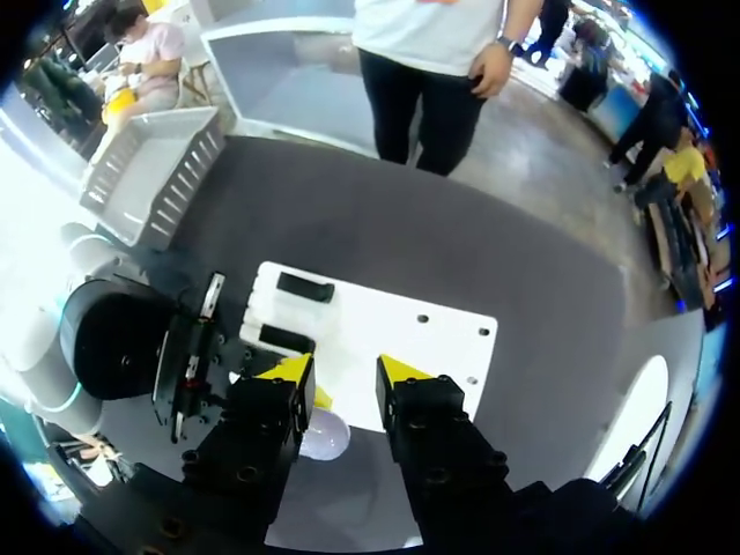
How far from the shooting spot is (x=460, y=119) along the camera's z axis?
1.664 feet

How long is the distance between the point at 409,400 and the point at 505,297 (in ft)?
0.840

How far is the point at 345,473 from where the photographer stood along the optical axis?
0.220 metres

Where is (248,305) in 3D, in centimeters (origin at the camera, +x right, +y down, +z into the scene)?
(-12.8, 4.1, 26.6)

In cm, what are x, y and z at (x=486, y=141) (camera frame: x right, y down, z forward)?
(75.9, -75.7, 114.6)

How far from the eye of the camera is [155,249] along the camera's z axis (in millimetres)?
264

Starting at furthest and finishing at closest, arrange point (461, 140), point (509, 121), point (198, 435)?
point (509, 121)
point (461, 140)
point (198, 435)

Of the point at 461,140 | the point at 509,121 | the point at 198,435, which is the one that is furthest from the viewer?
the point at 509,121

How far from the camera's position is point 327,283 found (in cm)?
24.8

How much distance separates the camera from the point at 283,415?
68 millimetres

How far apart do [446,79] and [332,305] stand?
0.531m

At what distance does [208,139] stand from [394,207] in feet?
0.981

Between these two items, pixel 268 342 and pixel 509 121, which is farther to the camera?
pixel 509 121

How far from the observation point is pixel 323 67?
133.4cm

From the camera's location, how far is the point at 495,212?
0.296 meters

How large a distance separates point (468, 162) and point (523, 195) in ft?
1.168

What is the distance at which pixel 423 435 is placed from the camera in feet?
0.206

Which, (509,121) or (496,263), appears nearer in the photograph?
(496,263)

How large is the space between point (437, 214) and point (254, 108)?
1.546 metres

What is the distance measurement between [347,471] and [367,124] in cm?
139.1

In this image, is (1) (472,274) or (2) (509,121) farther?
(2) (509,121)

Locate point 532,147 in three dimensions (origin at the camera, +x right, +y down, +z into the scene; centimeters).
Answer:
(115.9, -81.3, 115.1)

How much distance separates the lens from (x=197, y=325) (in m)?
0.121
